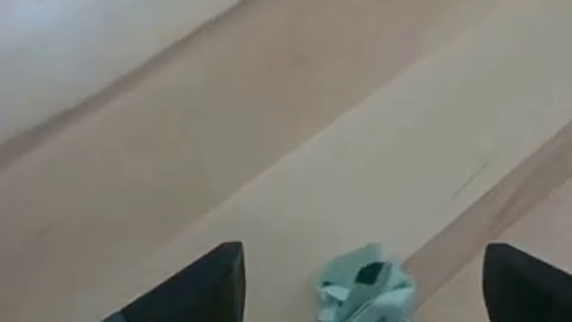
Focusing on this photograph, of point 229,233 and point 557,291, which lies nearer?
point 557,291

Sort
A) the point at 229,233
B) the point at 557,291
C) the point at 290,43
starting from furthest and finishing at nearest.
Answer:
the point at 290,43 → the point at 229,233 → the point at 557,291

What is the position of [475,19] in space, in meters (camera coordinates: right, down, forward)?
(0.079, -0.059, 0.220)

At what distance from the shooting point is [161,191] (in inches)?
7.36

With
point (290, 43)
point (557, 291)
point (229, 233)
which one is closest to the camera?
point (557, 291)

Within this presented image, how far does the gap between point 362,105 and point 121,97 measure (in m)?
0.089

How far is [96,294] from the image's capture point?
0.173 m

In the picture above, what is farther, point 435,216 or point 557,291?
point 435,216

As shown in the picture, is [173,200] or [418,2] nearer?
[173,200]

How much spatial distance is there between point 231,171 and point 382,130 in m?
0.058

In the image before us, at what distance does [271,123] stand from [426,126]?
58mm

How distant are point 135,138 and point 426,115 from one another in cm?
10.8

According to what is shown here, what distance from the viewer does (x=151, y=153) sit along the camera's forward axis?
0.631 ft

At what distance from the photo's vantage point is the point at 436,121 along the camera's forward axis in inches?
7.91

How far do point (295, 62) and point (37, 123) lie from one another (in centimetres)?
9.6

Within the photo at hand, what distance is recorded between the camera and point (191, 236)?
0.595 feet

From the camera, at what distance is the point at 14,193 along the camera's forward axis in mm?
185

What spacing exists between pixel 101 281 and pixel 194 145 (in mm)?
55

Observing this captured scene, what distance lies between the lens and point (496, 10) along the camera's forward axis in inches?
8.73

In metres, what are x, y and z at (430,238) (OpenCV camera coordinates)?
(0.050, 0.027, 0.183)

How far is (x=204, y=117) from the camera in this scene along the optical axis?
198mm

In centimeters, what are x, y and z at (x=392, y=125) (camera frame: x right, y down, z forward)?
(4.0, -1.3, 20.0)

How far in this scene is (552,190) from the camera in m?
0.190
